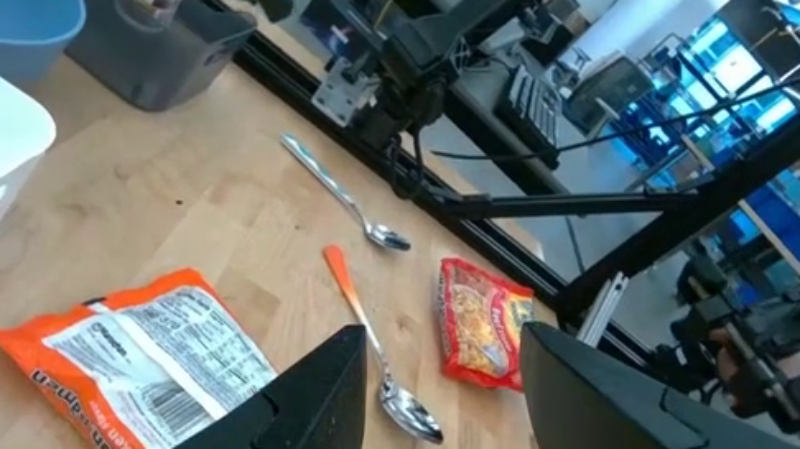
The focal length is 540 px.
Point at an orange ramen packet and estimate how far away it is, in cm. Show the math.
Location: (144, 364)
Edge pixels: (56, 410), (216, 296)
Span in the image = √((216 − 56)² + (410 − 296)²) = 196 px
Actual span ≈ 10.5 cm
Depth = focal length × actual span / span in the image = 540 × 10.5 / 196 = 28.9 cm
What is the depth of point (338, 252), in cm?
49.6
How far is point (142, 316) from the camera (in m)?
0.297
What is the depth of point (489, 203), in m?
0.676
